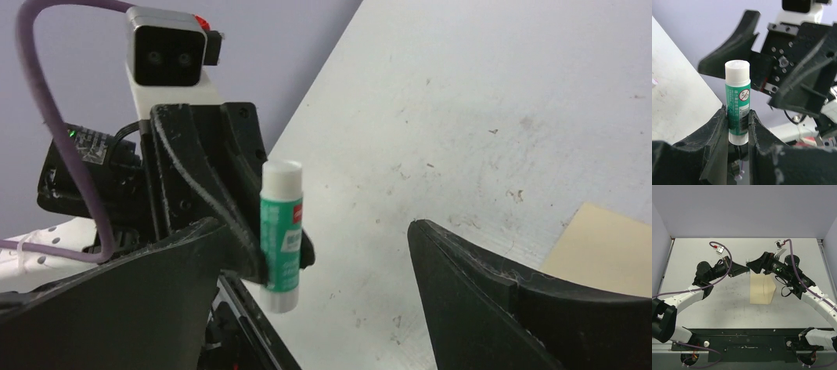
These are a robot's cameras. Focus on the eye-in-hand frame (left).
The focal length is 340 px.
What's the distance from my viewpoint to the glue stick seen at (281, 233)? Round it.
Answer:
Approx. 15cm.
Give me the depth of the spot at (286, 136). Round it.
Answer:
Approx. 76cm.
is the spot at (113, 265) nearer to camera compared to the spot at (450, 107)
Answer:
Yes.
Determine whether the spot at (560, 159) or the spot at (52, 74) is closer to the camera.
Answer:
The spot at (560, 159).
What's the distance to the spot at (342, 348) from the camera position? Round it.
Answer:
Approx. 46cm.
